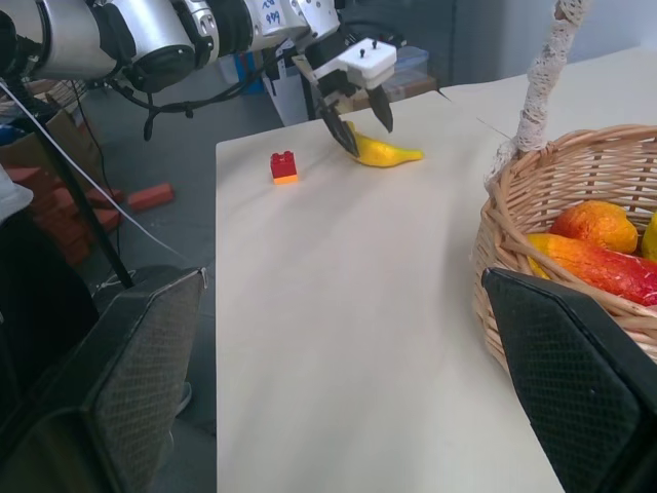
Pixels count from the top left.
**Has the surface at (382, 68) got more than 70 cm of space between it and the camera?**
No.

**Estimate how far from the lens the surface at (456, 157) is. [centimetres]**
50.6 cm.

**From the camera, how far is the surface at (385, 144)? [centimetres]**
49.8 cm.

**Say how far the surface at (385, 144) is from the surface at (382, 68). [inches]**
4.5 in.

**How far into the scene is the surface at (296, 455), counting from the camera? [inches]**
9.8 in.

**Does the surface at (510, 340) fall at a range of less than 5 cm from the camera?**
No.

